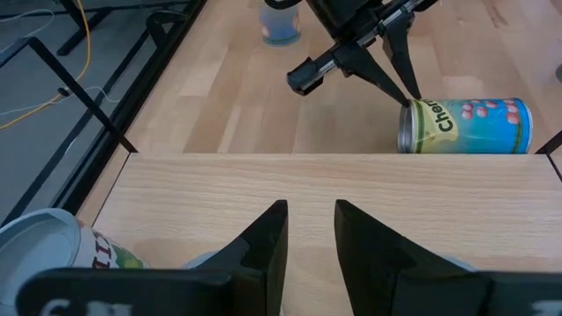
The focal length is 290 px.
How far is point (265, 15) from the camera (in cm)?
43.8
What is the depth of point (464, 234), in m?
0.213
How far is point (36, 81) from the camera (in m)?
2.133
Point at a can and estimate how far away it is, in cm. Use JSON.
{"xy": [448, 126], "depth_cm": 25.5}
